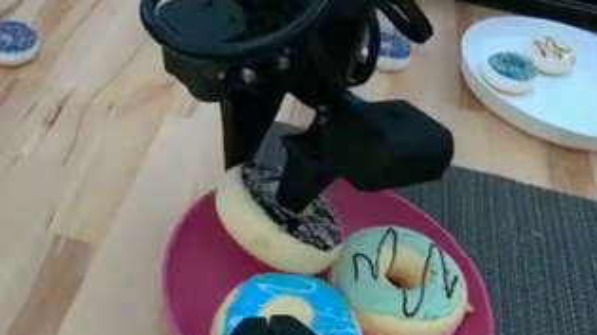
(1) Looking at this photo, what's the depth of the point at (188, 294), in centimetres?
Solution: 34.8 centimetres.
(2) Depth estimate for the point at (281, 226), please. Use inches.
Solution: 13.6 inches.
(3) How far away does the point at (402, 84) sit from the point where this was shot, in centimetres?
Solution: 59.6 centimetres.
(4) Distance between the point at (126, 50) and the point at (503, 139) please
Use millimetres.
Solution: 338 millimetres.
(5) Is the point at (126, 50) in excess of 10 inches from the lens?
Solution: Yes.
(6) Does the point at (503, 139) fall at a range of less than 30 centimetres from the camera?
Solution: No.
